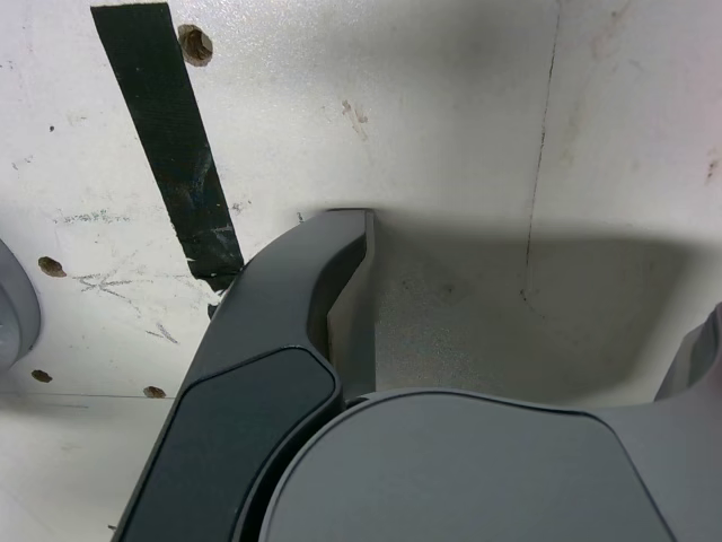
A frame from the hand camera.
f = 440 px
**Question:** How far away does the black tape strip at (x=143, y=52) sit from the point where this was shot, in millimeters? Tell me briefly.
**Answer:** It's about 105 mm away.

